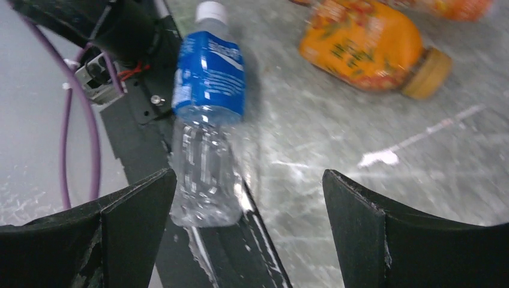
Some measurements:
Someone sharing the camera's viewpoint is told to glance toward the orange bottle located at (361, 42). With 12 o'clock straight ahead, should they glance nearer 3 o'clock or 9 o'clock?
3 o'clock

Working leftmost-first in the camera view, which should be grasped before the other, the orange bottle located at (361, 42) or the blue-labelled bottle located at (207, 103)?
the blue-labelled bottle

